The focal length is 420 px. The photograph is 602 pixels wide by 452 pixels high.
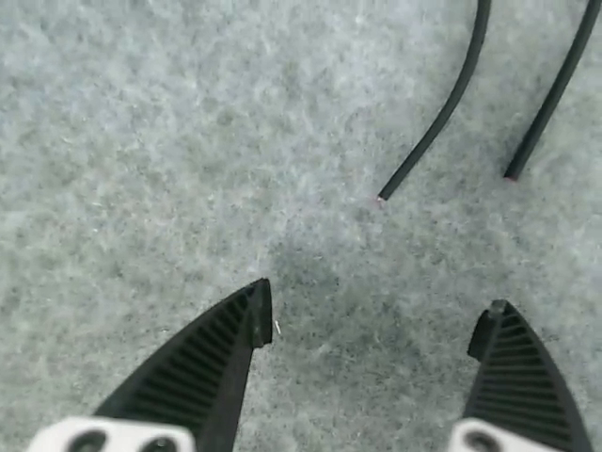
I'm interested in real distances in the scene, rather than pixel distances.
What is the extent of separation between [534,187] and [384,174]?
0.057 metres

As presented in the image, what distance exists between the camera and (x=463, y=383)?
0.504ft

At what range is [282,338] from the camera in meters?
0.142

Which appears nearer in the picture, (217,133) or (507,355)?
(507,355)

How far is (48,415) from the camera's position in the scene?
0.436 feet

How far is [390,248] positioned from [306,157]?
0.139ft

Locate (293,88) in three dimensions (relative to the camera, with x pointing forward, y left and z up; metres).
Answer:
(0.138, 0.005, 0.045)

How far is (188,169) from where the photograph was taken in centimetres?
13.5

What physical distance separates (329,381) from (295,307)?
0.029 metres

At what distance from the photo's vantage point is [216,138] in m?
0.135

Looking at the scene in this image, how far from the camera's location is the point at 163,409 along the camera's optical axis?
8.1 cm

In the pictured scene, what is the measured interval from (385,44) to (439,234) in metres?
0.067

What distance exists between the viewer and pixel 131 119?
0.131 m

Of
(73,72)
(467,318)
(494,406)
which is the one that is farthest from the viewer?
(467,318)

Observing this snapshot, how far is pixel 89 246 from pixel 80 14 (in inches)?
2.74

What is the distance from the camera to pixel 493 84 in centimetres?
14.9

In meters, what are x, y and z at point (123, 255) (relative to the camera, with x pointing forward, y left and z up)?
(0.133, 0.058, -0.009)

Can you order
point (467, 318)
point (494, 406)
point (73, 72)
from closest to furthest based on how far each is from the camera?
point (494, 406) < point (73, 72) < point (467, 318)

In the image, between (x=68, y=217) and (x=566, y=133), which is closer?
(x=68, y=217)

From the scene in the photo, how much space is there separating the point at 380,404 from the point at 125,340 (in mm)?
88

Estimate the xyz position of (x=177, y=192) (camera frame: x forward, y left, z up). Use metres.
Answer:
(0.135, 0.042, 0.011)

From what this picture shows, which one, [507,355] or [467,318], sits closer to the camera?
[507,355]

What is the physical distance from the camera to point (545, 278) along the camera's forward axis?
15.6 centimetres
